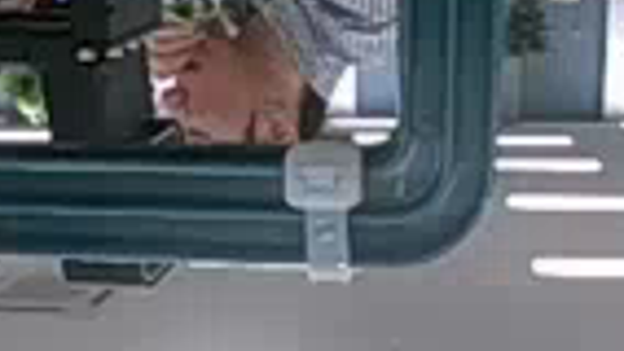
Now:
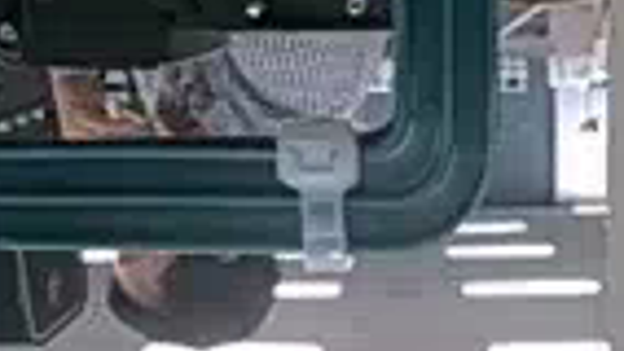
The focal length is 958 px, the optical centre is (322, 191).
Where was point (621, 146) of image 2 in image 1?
out of view
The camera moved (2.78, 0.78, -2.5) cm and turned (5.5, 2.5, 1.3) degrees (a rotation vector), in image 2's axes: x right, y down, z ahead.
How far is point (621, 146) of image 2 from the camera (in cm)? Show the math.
Match in image 1: out of view, so can't triangulate
Estimated depth ~ 265.4 cm
